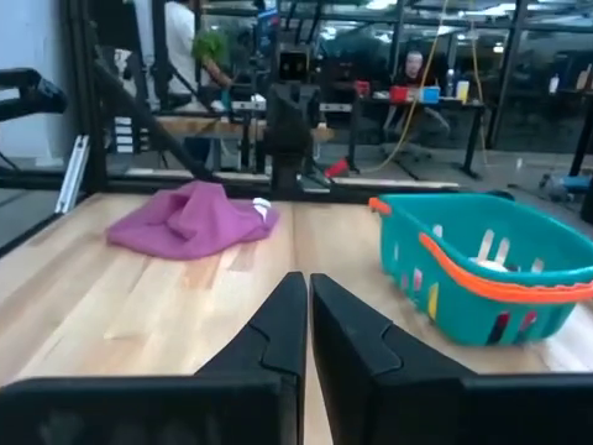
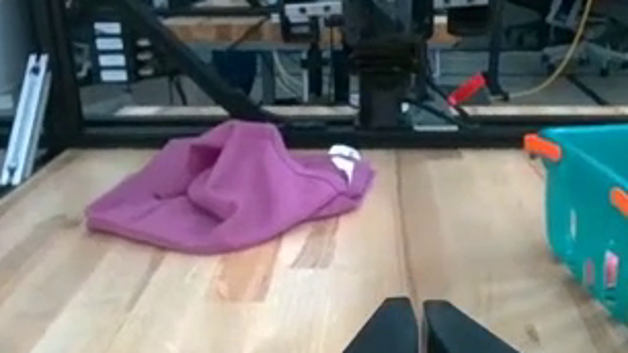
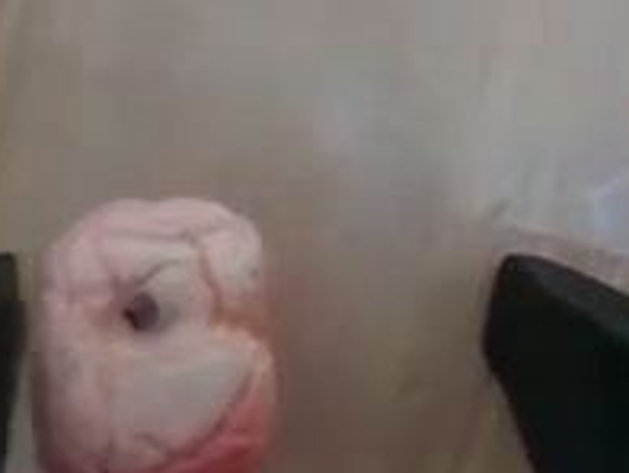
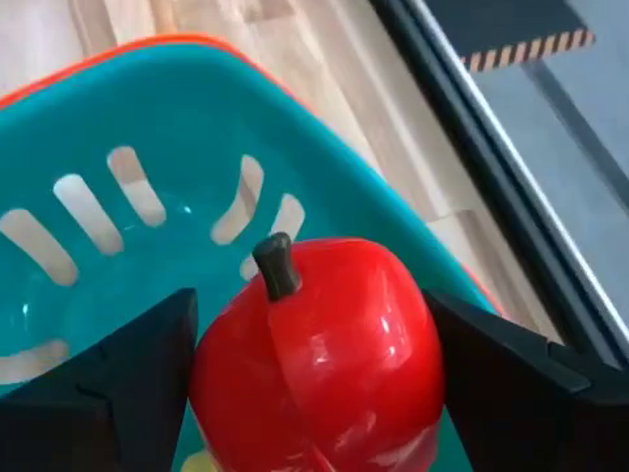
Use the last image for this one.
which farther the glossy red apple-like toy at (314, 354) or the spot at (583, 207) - The spot at (583, 207).
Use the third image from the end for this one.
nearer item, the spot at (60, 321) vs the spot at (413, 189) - The spot at (60, 321).
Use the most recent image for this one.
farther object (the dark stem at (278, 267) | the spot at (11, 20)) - The spot at (11, 20).
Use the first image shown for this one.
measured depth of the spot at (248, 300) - 17.2 in.
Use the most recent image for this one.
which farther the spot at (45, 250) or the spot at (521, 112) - The spot at (521, 112).
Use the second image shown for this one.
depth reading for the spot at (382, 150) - 29.4 in.
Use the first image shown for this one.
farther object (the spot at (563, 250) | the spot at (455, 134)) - The spot at (455, 134).
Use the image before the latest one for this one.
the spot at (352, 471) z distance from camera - 4.8 in.
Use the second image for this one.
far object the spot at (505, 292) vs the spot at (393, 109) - The spot at (393, 109).
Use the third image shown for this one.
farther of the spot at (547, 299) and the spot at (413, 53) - The spot at (413, 53).
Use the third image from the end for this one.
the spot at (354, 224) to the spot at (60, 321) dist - 9.5 in.
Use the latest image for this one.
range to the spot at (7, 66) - 10.0 in.
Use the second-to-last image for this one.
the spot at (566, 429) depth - 3.8 in.
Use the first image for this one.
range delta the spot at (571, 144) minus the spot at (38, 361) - 182.4 in.
